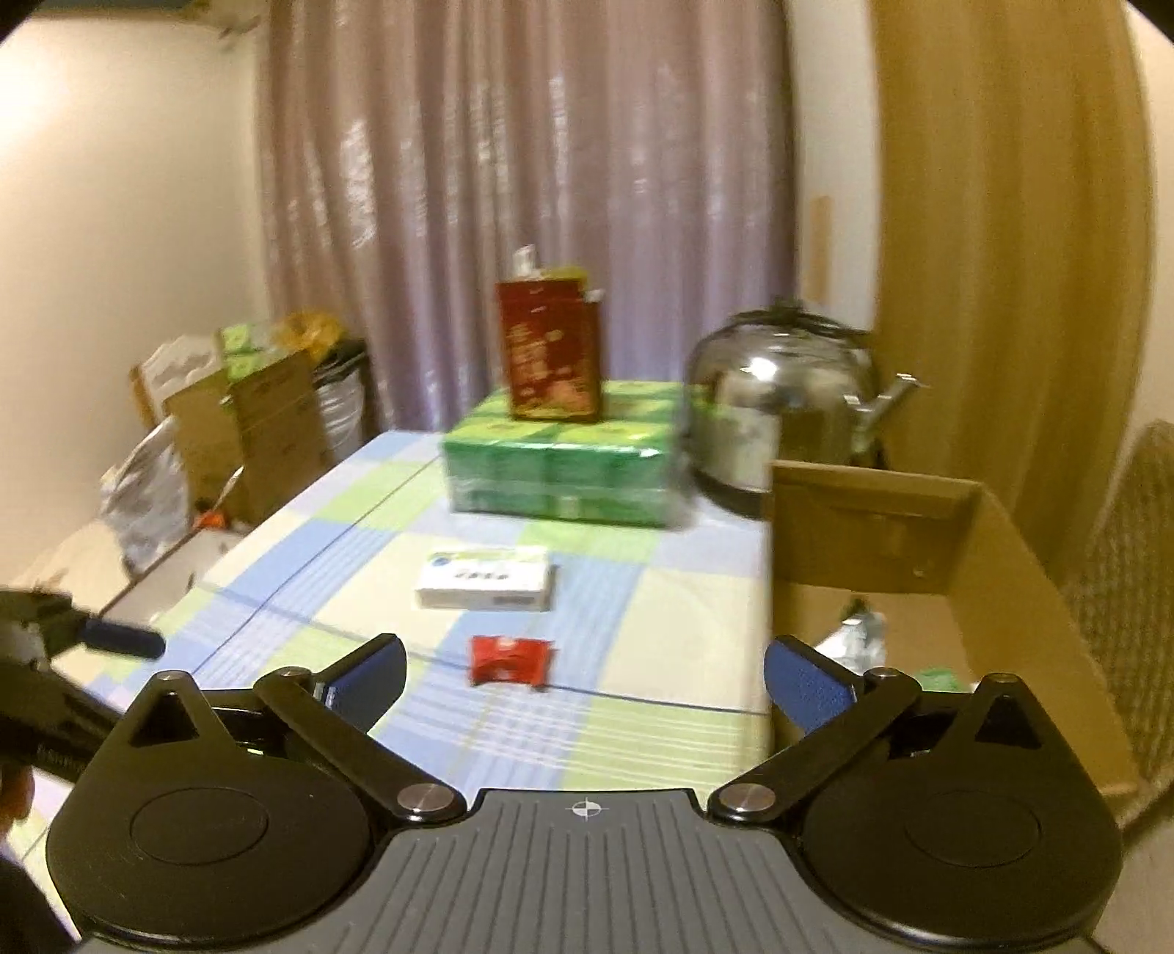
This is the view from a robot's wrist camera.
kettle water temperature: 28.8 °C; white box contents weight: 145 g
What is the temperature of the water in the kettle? The water in the kettle is at 28.8 °C.
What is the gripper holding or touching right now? Nothing, its jaws are empty.
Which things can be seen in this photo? There is a metal kettle, a green plastic-wrapped pack, a dark red box, a small white box, a small red packet, cardboard boxes, a checked tablecloth and curtains.
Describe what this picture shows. A gripper faces a table with a checked cloth, where various packages, a shiny kettle and an open cardboard box sit in front of curtains.
